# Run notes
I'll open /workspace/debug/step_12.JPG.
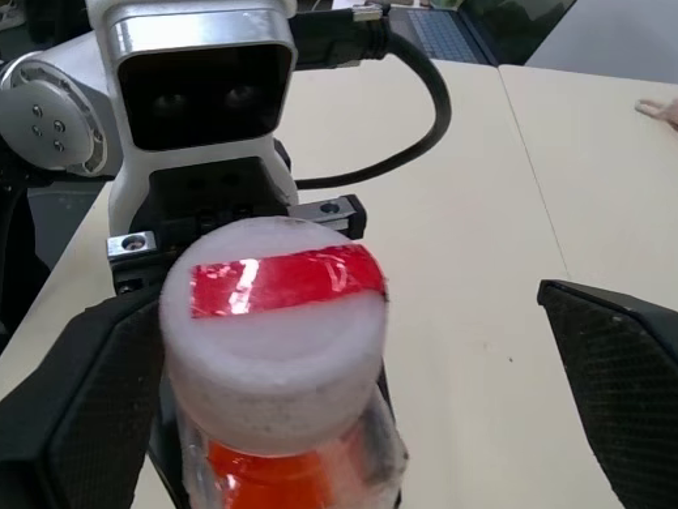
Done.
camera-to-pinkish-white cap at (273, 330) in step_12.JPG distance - 9 cm
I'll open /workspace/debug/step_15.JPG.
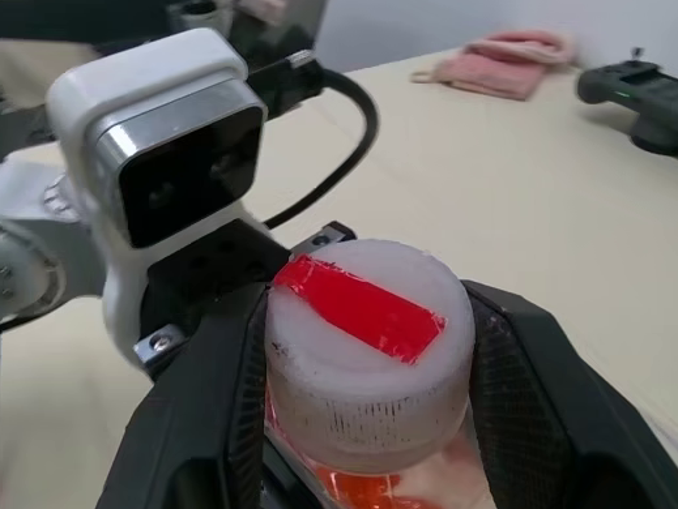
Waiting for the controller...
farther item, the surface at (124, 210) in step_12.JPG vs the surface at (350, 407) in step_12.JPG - the surface at (124, 210) in step_12.JPG
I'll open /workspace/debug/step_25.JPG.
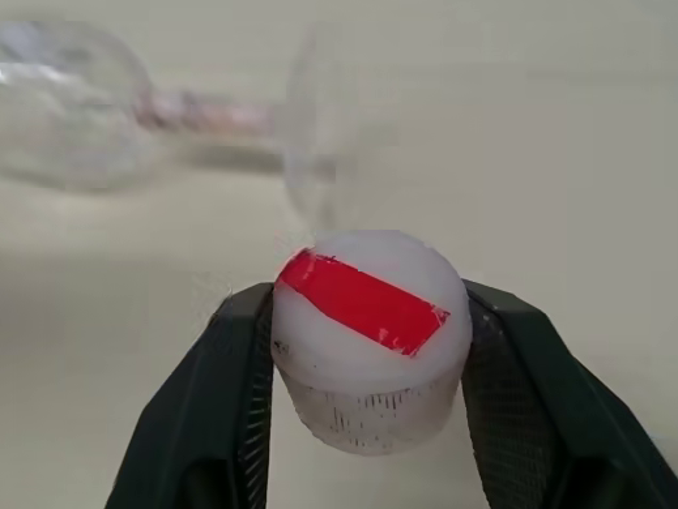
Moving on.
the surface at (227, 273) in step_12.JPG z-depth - 9 cm
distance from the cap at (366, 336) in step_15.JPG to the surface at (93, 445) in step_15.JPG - 30 cm
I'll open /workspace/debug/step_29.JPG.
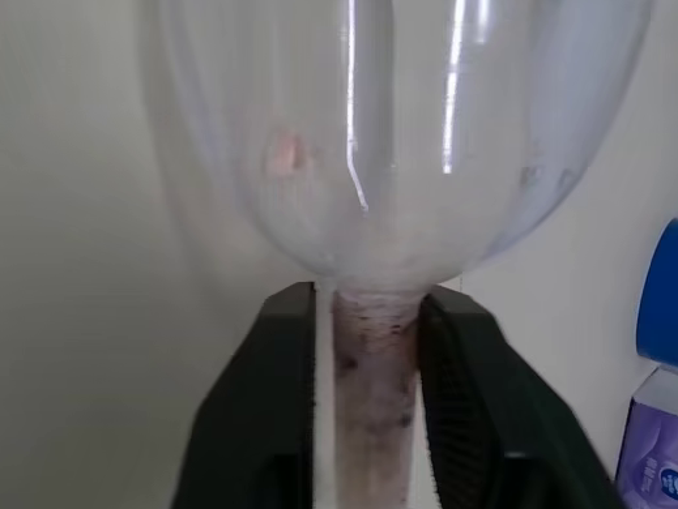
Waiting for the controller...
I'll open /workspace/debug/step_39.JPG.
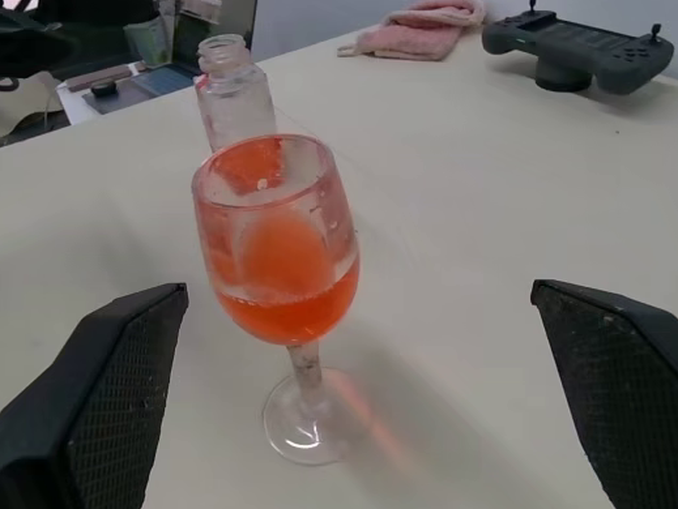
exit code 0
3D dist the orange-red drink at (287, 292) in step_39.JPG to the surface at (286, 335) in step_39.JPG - 3 cm
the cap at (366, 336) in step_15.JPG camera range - 8 cm
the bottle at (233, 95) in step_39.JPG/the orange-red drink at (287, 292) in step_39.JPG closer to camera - the orange-red drink
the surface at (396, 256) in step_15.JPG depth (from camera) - 10 cm
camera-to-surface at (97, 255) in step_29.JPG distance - 8 cm
